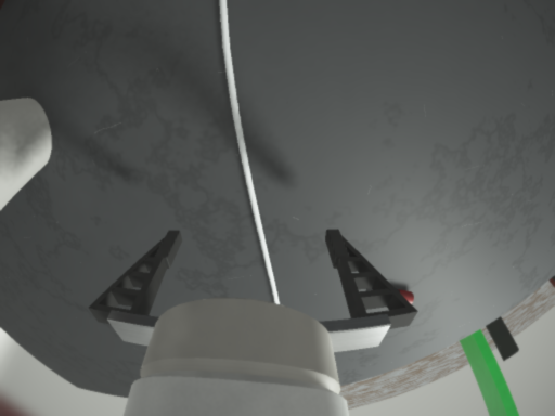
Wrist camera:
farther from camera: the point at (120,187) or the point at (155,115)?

the point at (120,187)

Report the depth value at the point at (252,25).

108 millimeters

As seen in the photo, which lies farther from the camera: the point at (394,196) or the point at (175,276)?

the point at (175,276)

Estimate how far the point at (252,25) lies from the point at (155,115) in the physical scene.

77 millimeters

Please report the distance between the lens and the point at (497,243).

186 millimeters

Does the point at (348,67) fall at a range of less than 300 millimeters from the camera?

yes

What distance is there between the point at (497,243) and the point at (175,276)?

320 millimeters

